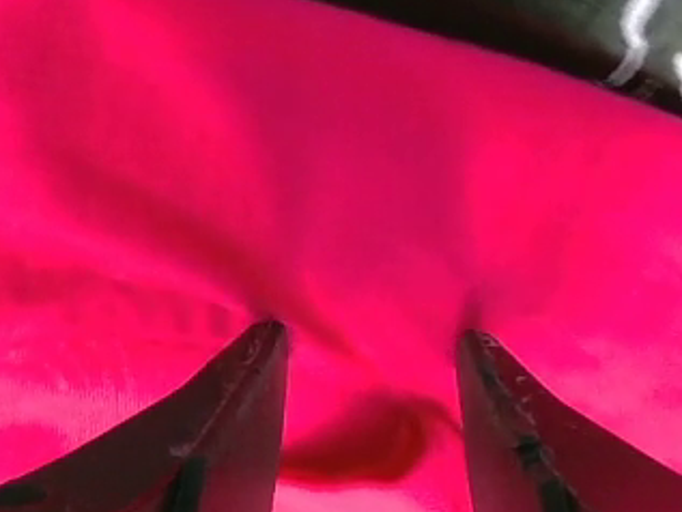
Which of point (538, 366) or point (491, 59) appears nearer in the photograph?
point (491, 59)

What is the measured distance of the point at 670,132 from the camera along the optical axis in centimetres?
12.5

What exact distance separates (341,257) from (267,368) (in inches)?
0.90

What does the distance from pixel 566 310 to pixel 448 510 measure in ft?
0.153

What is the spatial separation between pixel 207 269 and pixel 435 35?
0.051 m

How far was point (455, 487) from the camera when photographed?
0.159 m

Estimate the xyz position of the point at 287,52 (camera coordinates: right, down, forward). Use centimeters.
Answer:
(-0.7, -2.9, 11.8)

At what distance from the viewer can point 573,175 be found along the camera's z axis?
5.06 inches

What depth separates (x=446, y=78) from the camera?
0.393 ft

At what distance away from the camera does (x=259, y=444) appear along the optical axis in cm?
11.5

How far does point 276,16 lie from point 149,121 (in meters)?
0.024

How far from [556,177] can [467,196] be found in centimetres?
1.4

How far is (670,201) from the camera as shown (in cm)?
12.9

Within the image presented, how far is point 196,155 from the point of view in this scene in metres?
0.125

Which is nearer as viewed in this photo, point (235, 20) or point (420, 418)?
point (235, 20)

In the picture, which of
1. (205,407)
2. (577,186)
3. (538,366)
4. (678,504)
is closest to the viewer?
(678,504)

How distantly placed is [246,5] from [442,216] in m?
0.045

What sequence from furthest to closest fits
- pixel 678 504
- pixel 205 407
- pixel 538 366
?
pixel 538 366 > pixel 205 407 > pixel 678 504

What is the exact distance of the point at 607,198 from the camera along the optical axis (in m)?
0.130

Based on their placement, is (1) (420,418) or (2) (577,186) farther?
(1) (420,418)

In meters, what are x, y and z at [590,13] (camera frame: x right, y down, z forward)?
(0.036, -0.035, 0.118)

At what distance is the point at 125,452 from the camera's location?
90 mm

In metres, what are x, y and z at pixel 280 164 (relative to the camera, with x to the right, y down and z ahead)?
(-0.009, -0.014, 0.127)
